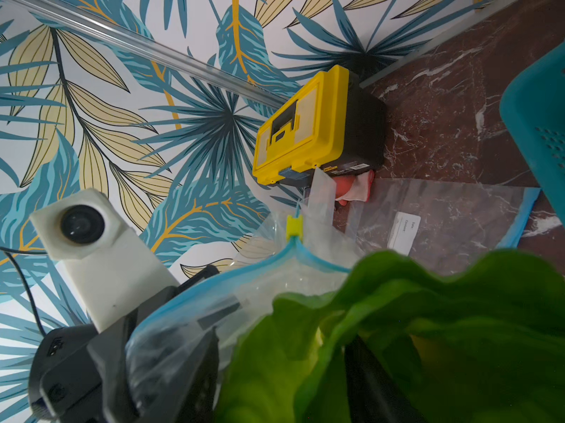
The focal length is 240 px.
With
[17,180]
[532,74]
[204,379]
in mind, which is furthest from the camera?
[17,180]

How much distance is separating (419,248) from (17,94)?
2.902 feet

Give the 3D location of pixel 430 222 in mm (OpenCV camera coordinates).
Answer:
(255, 17, 416)

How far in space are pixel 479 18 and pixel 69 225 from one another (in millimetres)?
606

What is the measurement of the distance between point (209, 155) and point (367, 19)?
501mm

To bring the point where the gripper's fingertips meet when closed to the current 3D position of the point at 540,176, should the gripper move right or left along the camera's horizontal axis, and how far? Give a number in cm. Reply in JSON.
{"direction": "right", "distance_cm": 24.5}

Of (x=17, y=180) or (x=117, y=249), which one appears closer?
(x=117, y=249)

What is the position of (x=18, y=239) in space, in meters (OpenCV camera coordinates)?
(-0.584, 0.058, 0.515)

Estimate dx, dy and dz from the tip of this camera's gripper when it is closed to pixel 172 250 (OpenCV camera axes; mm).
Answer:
(-311, 53, 575)

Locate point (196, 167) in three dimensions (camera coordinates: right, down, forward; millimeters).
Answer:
(-254, -121, 697)

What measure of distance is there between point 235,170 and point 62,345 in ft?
2.028

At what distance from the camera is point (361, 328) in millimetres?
86

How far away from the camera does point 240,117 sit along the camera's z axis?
0.760 meters

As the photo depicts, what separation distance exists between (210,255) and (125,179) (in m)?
0.298

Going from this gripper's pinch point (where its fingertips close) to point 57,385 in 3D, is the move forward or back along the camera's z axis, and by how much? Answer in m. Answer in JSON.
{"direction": "forward", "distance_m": 0.021}

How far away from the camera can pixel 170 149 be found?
26.08 inches

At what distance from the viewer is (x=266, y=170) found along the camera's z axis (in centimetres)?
65.0

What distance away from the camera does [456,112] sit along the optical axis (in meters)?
0.406

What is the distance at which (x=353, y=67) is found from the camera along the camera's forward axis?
59.8 cm

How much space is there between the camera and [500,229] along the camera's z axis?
0.332 m

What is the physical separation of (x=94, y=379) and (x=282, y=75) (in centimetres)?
71.6

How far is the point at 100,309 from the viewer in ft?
0.466

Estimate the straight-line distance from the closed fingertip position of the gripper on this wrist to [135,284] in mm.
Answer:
110

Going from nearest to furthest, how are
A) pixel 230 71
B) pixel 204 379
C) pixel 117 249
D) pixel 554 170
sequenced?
pixel 204 379 < pixel 117 249 < pixel 554 170 < pixel 230 71

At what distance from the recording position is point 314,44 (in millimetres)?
549

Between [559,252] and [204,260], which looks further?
[204,260]

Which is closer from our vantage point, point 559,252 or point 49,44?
point 559,252
